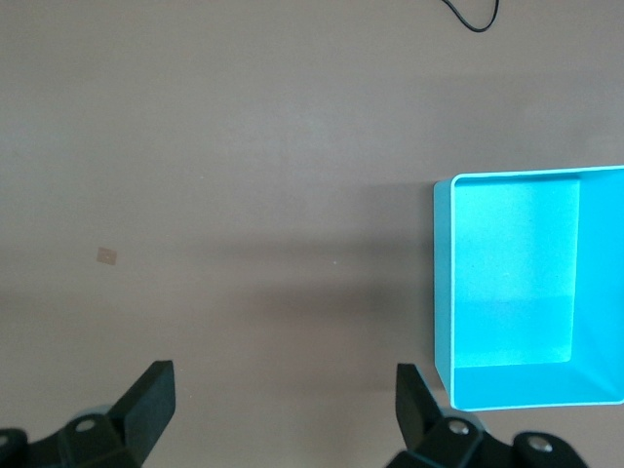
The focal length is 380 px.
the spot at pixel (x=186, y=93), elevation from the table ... 0.000 meters
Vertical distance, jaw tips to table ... 0.415 meters
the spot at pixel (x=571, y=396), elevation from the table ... 0.089 meters
